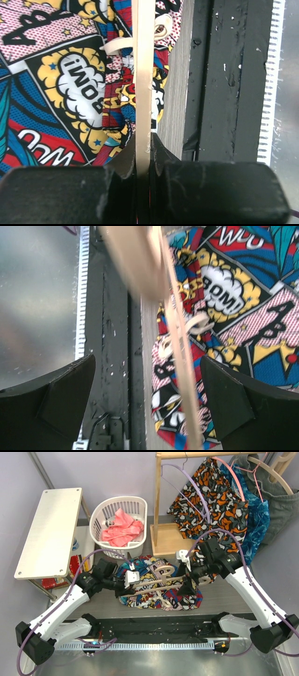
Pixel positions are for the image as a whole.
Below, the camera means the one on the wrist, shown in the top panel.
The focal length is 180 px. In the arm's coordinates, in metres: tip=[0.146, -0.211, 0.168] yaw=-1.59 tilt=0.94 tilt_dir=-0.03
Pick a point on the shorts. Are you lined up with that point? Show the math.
Shorts: pixel (61, 79)
Where the gripper would land, going straight down: (145, 130)
Gap right in the image ≈ -0.127 m
Gap up in the image ≈ 0.078 m
Image right, in the arm's axes = (cos(yaw), sin(yaw)) = (cos(-1.59), sin(-1.59)) = (-0.019, -1.000)
Image up, in the arm's axes = (-sin(yaw), cos(yaw)) = (1.000, -0.019)
Move = gap right × image right + gap up × image up = -0.127 × (-0.019, -1.000) + 0.078 × (1.000, -0.019) = (0.080, 0.126) m
Target = tip + move = (0.146, -0.211) + (0.080, 0.126) = (0.226, -0.085) m
Length of the move = √(0.080² + 0.126²) = 0.149 m
Lined up (within 0.02 m)? 0.149 ≥ 0.02, so no
